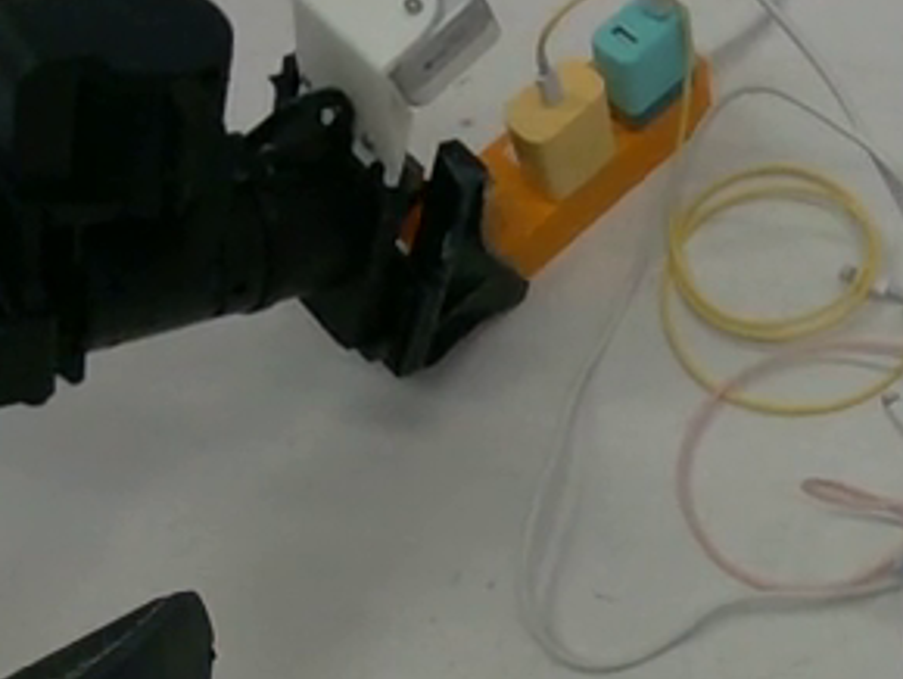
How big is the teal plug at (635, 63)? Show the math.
Physical span ~ 4.4 cm
Edges: (609, 91), (683, 16)
Span in the image = sqrt((683 - 609)**2 + (91 - 16)**2) = 105 px
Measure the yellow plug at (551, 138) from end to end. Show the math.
Physical span ~ 4.4 cm
Edges: (520, 161), (606, 100)
Span in the image = sqrt((606 - 520)**2 + (161 - 100)**2) = 105 px
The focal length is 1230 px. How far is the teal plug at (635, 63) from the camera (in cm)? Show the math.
Distance from the camera = focal length * physical span / span in the image = 1230 * 4.4 / 105 = 51.5 cm
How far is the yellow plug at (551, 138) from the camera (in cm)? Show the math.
Distance from the camera = focal length * physical span / span in the image = 1230 * 4.4 / 105 = 51.5 cm
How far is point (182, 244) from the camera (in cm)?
39.9
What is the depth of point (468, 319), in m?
0.528
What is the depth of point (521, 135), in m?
0.504
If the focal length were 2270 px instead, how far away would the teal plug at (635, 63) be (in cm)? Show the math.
Distance from the camera = focal length * physical span / span in the image = 2270 * 4.4 / 105 = 95.1 cm
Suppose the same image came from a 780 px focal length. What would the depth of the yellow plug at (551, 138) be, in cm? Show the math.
Distance from the camera = focal length * physical span / span in the image = 780 * 4.4 / 105 = 32.7 cm
